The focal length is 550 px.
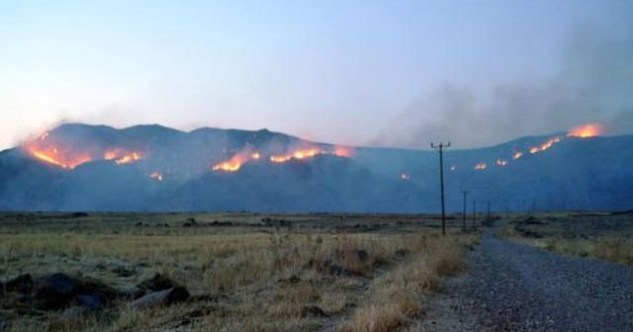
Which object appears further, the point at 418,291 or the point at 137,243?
the point at 137,243

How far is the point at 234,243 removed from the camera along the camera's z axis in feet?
133

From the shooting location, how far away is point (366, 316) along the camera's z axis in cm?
1056

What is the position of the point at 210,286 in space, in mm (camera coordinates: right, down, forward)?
(-3335, 3769, 17391)

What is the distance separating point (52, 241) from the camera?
3859 centimetres

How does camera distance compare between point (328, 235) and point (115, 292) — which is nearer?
point (115, 292)

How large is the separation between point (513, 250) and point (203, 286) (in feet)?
90.0

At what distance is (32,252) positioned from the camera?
27.7m

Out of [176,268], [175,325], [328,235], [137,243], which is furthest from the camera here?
[328,235]

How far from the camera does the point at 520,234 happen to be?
70000mm

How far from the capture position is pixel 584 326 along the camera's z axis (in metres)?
10.8

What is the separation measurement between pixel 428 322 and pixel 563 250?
97.9 ft

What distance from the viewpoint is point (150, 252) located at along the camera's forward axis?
3212 centimetres

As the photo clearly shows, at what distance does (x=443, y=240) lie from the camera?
1575 inches

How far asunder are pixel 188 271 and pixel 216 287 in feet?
17.3

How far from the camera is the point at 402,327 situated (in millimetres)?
10438

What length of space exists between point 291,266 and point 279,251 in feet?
16.9

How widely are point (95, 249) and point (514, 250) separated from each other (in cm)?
2760

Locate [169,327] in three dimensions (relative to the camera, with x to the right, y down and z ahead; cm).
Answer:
(-297, 327, 1123)

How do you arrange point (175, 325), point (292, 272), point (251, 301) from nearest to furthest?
1. point (175, 325)
2. point (251, 301)
3. point (292, 272)

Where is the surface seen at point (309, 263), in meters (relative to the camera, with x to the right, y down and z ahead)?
(-0.28, 3.73, 21.20)

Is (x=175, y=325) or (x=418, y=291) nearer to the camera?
(x=175, y=325)

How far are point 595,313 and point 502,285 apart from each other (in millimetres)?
5751
